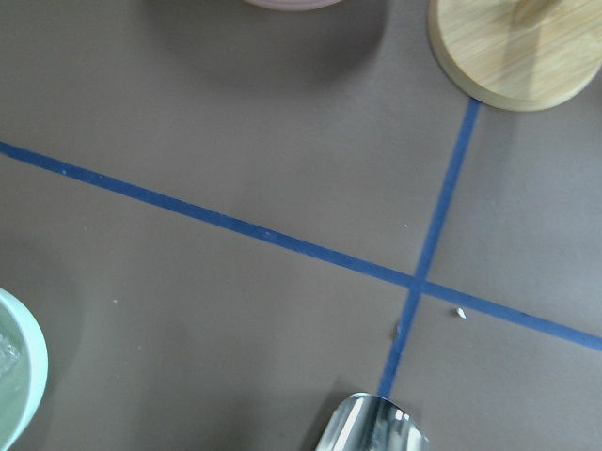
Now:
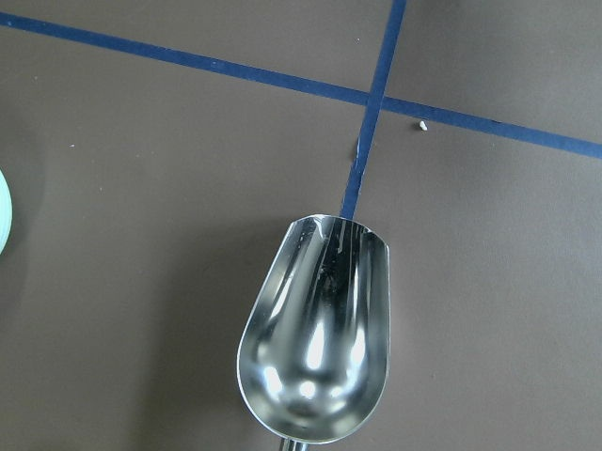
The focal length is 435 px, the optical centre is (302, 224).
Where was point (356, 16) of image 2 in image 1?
[404, 203]
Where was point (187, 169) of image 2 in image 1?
[231, 335]
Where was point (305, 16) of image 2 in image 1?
[357, 197]
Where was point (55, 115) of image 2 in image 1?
[101, 268]
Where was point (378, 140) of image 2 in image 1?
[418, 322]
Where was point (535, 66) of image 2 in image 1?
[563, 266]
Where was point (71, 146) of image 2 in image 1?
[115, 301]
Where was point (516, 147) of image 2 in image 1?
[544, 340]
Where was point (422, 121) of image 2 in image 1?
[460, 308]
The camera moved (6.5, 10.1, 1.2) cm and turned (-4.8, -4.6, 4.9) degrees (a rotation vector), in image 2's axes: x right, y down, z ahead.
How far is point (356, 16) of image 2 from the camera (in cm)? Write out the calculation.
Same point in image 1: (404, 203)
Lens distortion: small
Without the rotation = (404, 203) rotated by (4.8, 4.6, -4.9) degrees = (439, 155)
Parallax in y = 155 − 16 = 139 px
Pixels from centre = 155 − 224 = -69 px
Depth = (focal length × move down − pixels from centre × move ahead) / parallax = (435 × 10.1 − (-69) × 1.2) / 139 = (4393.5 − (-82.8)) / 139 = 4476.3 / 139 = 32.2 cm
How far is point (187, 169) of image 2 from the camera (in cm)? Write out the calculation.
Same point in image 1: (231, 335)
Lens distortion: small
Without the rotation = (231, 335) rotated by (4.8, 4.6, -4.9) degrees = (275, 300)
Parallax in y = 300 − 169 = 131 px
Pixels from centre = 300 − 224 = 76 px
Depth = (focal length × move down − pixels from centre × move ahead) / parallax = (435 × 10.1 − 76 × 1.2) / 131 = (4393.5 − 91.2) / 131 = 4302.3 / 131 = 32.8 cm
